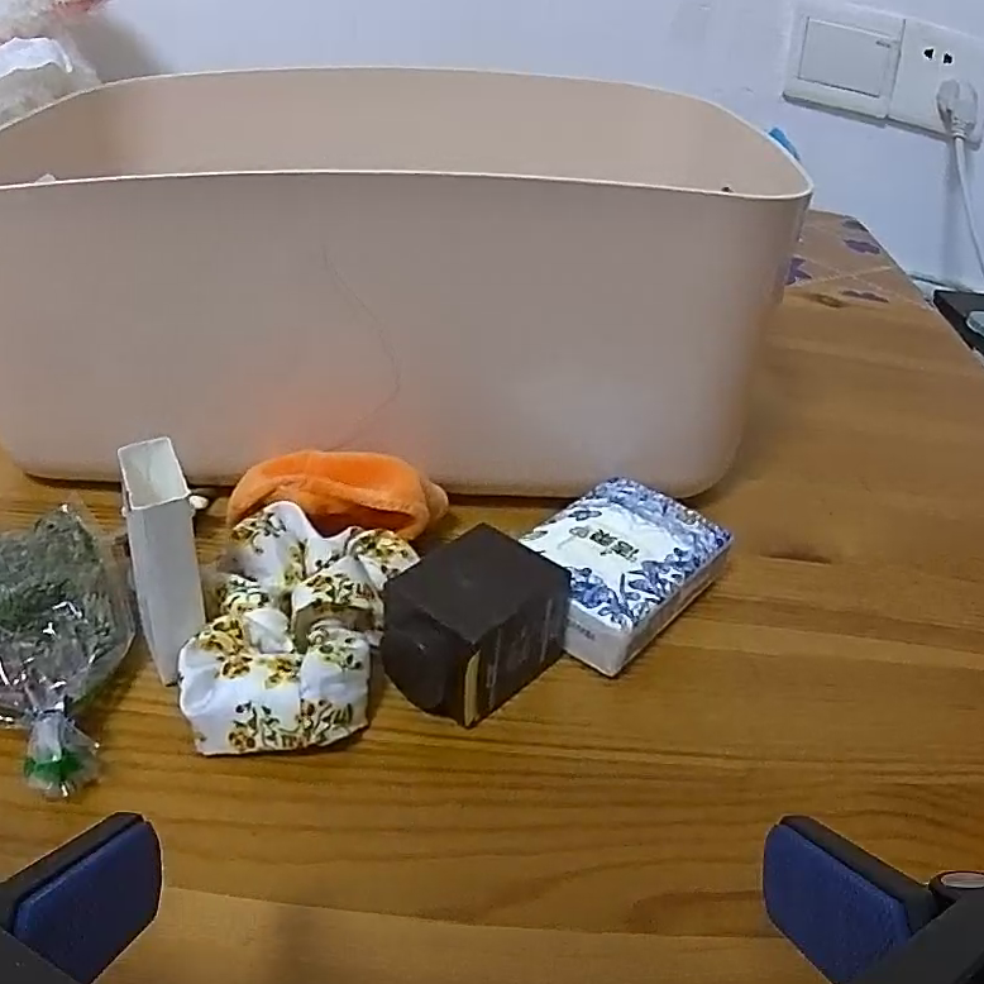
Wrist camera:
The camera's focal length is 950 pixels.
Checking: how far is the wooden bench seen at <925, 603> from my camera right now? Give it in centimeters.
30 cm.
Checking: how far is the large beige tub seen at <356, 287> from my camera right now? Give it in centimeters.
26 cm.
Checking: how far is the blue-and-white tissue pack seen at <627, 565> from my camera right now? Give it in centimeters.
27 cm.
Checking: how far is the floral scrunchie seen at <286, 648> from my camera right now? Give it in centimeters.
24 cm.
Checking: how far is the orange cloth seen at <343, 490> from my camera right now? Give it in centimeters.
28 cm.
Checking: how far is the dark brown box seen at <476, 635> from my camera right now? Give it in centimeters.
23 cm.
